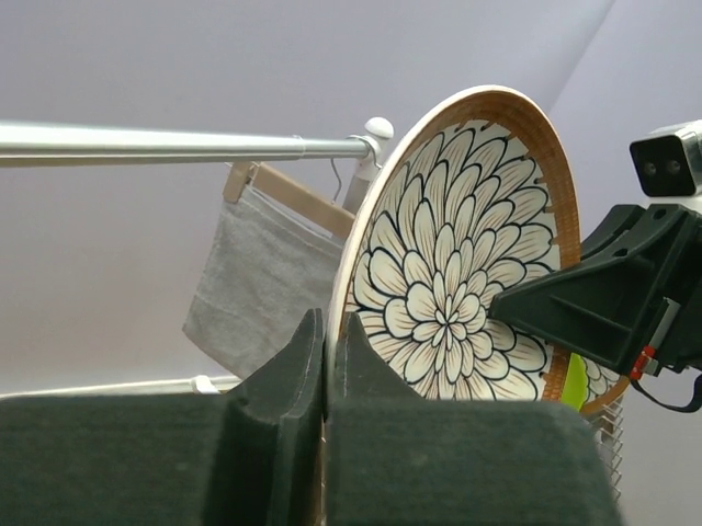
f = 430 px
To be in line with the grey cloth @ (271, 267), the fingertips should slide 89 mm to the left.
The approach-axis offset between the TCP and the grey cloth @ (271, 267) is 241 mm.
